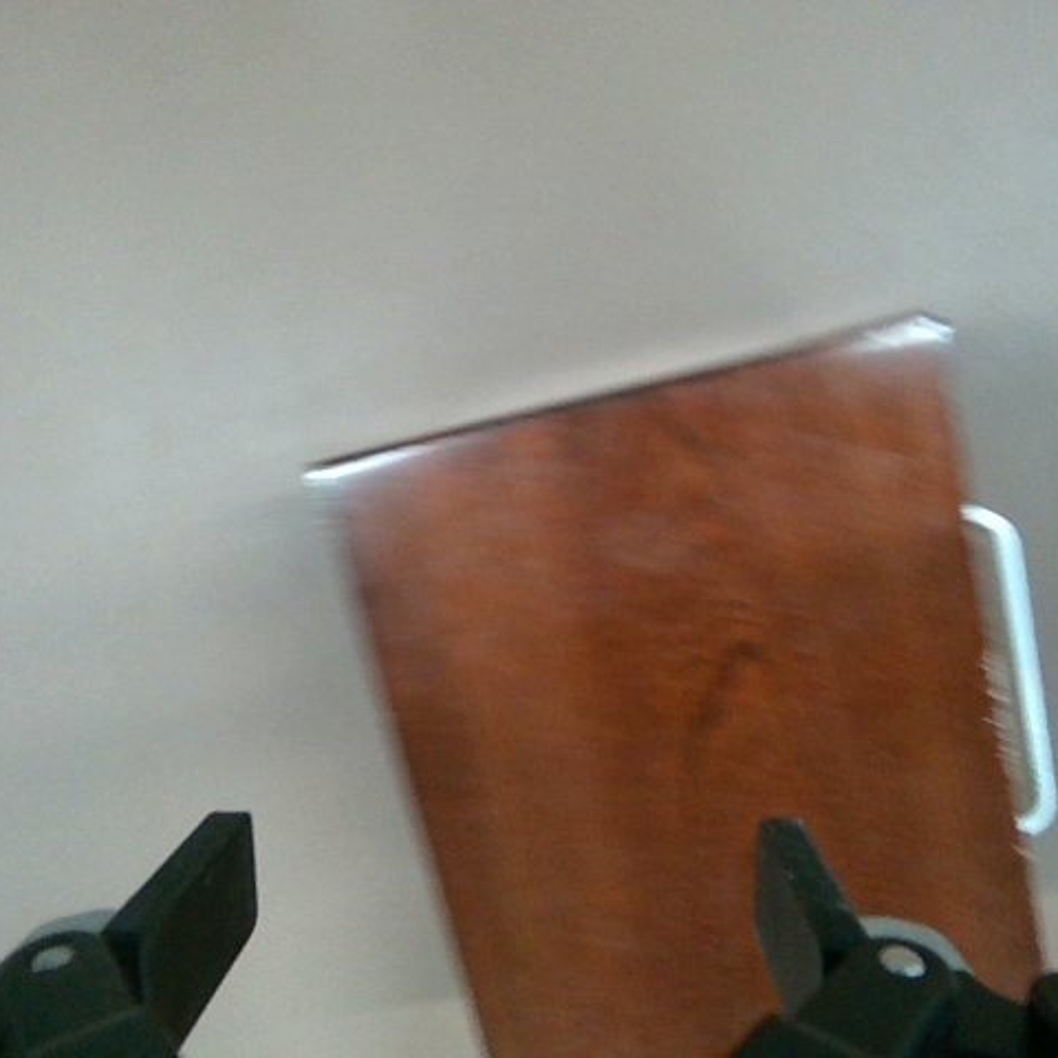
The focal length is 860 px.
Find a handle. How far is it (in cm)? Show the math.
Location: (995, 534)
Edges: (988, 510), (1045, 827)
Size in pixels = sqrt((1045 - 988)^2 + (827 - 510)^2) = 322 px
Real size ≈ 22.4 cm
Depth = focal length * real size / size in pixels = 860 * 22.4 / 322 = 59.8 cm
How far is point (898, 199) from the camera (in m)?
0.520
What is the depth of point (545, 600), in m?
0.361
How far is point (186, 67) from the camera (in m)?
0.537
